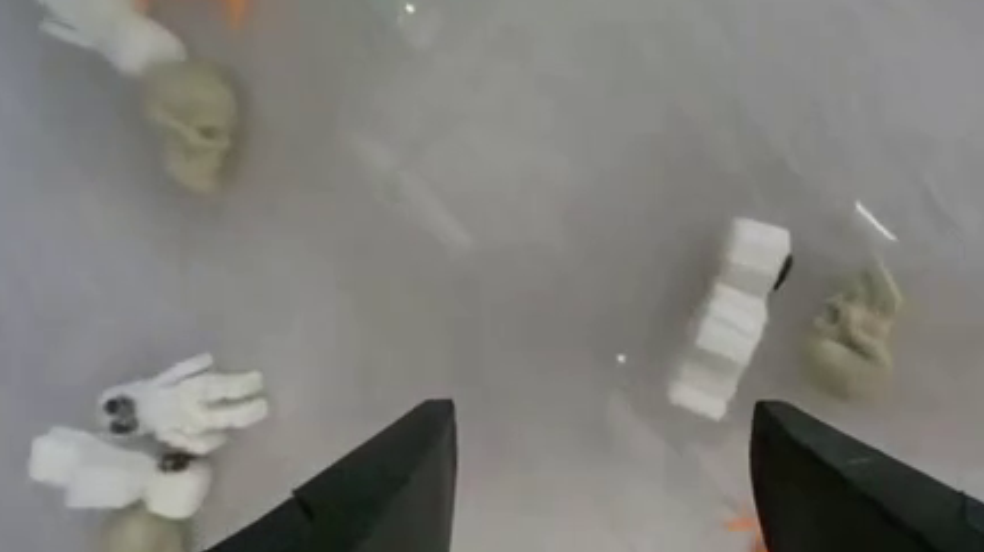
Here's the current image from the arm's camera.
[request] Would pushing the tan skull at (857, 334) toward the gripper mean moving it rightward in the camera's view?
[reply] no
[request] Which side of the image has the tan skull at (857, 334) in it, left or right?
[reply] right
